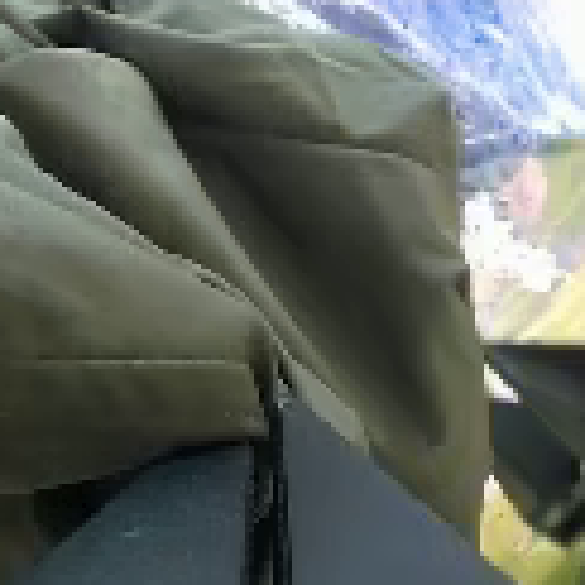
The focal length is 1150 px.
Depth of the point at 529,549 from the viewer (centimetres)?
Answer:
68.2 centimetres
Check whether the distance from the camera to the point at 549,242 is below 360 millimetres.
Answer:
no
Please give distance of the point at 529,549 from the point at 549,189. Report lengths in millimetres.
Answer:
238 millimetres
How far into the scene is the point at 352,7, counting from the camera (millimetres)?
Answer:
661 millimetres
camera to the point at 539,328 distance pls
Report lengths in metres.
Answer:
0.713 metres
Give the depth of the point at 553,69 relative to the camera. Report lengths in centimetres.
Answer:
82.2 centimetres
